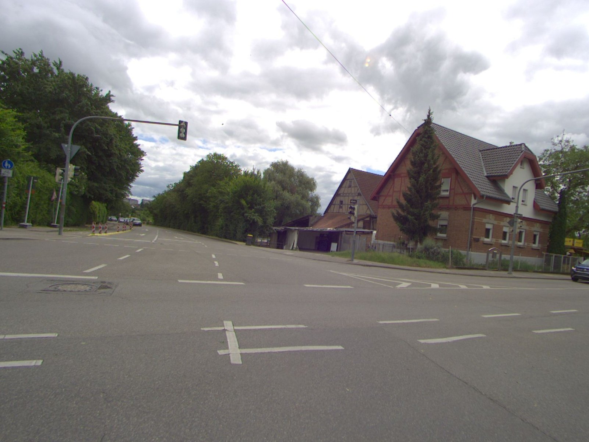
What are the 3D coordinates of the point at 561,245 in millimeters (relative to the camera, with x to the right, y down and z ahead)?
(21198, 1831, 27369)

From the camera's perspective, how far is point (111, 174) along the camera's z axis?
39596 millimetres

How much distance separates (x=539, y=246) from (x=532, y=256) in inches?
52.0

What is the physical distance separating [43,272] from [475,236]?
78.5 ft

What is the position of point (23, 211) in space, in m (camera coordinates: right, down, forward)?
(-17.35, -0.53, 24.60)

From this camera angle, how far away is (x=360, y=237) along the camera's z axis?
40.4 m

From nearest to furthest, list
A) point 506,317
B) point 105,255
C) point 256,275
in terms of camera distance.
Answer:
point 506,317
point 256,275
point 105,255

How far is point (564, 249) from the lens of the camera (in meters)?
27.6

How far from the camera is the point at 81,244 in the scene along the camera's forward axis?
1508 centimetres

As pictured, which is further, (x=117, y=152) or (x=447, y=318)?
(x=117, y=152)

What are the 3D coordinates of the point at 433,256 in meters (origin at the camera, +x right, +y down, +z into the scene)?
(8.45, 2.09, 21.43)

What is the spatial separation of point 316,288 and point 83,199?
125ft

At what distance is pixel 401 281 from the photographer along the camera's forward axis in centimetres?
1320

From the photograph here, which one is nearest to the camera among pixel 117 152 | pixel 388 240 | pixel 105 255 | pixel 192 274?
pixel 192 274

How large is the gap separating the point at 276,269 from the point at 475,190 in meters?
16.9

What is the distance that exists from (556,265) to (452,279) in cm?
1800

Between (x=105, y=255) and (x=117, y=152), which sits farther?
(x=117, y=152)

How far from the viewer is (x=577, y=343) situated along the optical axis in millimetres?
6297

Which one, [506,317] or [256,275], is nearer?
[506,317]

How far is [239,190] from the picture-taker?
37.5m

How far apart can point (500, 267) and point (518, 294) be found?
11.0 meters

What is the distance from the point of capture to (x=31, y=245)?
1282 cm

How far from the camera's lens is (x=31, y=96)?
32.7m
